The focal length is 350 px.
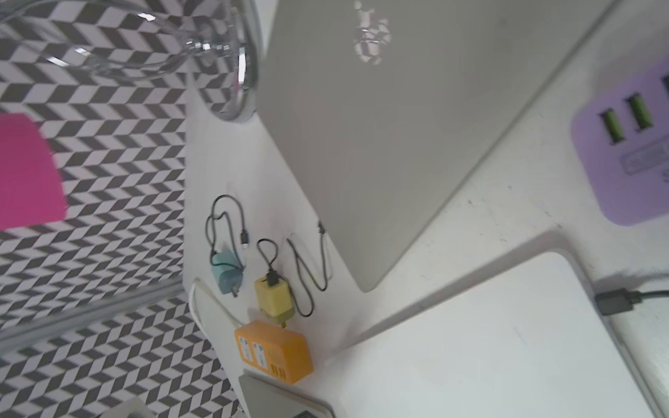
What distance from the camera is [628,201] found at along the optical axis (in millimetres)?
115

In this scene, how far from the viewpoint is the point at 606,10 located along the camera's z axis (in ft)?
0.422

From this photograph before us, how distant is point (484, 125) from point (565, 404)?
0.482 feet

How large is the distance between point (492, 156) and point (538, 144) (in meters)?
0.025

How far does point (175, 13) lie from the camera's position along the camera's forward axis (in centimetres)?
50.4

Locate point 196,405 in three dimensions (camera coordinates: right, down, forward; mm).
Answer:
(-269, 368, 743)

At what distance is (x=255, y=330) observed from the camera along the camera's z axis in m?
0.469

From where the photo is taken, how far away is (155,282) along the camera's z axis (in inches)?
33.18

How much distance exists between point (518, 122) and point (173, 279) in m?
0.841

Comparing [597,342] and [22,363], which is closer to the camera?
[597,342]

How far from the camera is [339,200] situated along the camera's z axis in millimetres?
288

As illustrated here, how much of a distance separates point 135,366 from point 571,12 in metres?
0.863

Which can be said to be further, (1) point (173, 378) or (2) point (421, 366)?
(1) point (173, 378)

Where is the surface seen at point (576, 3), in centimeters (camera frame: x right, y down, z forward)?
(9.9, -7.8, 13.3)

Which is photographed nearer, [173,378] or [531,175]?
[531,175]

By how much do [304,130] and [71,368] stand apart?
706 mm

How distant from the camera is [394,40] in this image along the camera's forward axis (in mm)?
207

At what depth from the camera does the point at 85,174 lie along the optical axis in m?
0.619

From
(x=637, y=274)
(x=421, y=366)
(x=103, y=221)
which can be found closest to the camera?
(x=637, y=274)

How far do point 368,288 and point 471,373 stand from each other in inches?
4.05

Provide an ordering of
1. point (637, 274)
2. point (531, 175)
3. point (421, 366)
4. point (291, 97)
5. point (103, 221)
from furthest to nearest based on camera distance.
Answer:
point (103, 221) → point (291, 97) → point (421, 366) → point (531, 175) → point (637, 274)

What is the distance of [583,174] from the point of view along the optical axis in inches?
5.93

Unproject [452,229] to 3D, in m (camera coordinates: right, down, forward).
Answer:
(0.077, 0.012, 0.218)
